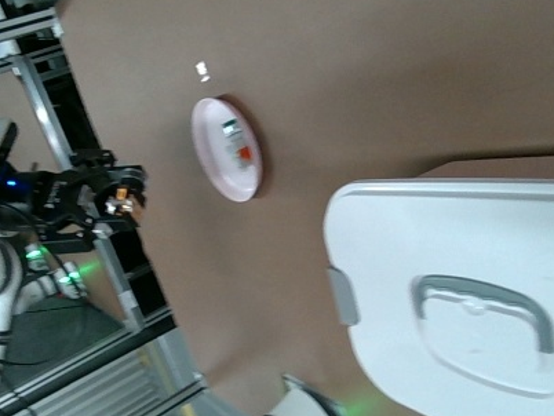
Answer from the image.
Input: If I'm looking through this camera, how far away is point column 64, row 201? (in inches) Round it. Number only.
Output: 20
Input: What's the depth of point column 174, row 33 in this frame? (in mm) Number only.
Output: 932
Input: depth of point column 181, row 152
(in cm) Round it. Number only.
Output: 110
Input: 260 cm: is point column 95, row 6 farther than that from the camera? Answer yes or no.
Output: no
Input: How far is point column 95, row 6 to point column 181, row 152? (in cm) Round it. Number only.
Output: 37
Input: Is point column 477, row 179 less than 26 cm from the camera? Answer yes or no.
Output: no
